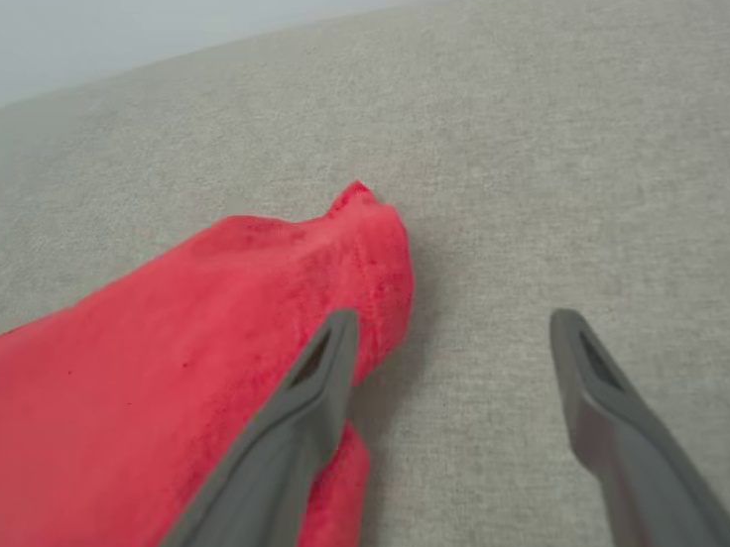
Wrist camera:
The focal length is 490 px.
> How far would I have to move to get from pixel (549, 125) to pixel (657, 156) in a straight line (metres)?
Roughly 0.053 metres.
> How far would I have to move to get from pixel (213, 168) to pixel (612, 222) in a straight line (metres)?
Roughly 0.224 metres.
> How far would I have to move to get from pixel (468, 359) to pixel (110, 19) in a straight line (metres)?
Roughly 0.660 metres.
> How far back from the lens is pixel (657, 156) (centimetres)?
Roughly 19.0 centimetres.
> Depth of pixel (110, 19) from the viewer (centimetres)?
Roughly 63.1 centimetres.
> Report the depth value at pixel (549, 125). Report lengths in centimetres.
Roughly 22.3 centimetres.
